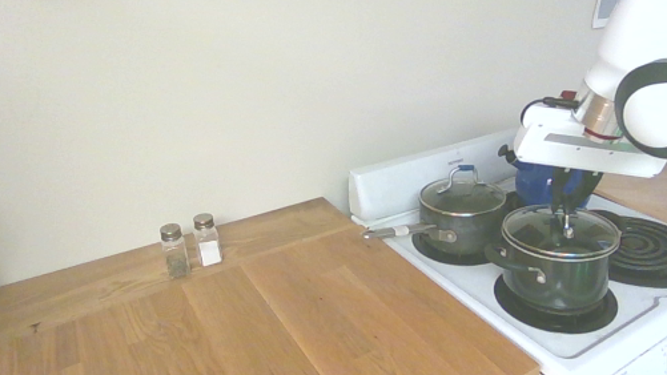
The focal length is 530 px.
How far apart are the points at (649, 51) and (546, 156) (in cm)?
18.5
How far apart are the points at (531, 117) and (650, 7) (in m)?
0.185
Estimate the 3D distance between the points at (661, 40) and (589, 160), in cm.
18.8
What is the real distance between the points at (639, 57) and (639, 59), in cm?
0.2
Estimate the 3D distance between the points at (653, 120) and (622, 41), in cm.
12.7
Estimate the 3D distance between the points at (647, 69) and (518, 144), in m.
0.217
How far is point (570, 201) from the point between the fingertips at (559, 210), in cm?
3.3
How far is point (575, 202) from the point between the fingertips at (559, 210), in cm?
3.4
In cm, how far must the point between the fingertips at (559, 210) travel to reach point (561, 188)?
5.7
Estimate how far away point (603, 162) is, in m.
0.713
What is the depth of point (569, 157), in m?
0.713
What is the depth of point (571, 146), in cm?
70.2
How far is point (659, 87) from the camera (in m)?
0.498
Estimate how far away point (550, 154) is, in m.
0.714
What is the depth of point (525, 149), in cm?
71.3
